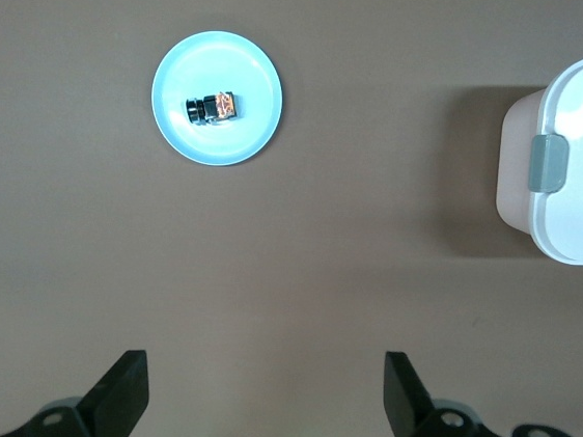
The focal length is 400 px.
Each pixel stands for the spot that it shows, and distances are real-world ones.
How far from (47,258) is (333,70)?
0.525 m

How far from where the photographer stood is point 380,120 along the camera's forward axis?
1.953 ft

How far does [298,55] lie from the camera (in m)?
0.581

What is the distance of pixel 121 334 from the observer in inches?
25.32

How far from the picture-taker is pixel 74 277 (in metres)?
0.628

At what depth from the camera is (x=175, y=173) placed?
605mm

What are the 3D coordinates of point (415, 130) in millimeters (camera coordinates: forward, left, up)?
(597, -184, 131)

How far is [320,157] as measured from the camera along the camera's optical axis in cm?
60.3

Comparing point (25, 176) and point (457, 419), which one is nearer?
point (457, 419)

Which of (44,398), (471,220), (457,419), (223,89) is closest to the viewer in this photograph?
(457,419)

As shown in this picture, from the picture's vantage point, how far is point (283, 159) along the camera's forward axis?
603 mm

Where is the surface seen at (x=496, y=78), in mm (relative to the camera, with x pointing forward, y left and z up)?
(586, -300, 205)

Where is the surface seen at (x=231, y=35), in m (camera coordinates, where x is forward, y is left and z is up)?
(0.561, 0.083, 0.255)

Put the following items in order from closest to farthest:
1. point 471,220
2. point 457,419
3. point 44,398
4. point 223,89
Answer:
point 457,419
point 223,89
point 471,220
point 44,398

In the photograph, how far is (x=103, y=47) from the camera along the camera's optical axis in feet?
1.894

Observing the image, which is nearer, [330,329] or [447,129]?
[447,129]

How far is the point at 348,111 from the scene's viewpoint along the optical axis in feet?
1.945

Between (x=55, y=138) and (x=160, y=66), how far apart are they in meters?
0.195

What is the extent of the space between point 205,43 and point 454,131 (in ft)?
1.260

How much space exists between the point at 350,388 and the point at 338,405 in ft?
0.116

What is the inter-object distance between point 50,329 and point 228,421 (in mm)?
327

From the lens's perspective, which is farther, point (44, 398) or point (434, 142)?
point (44, 398)

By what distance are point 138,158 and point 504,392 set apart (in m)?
0.701
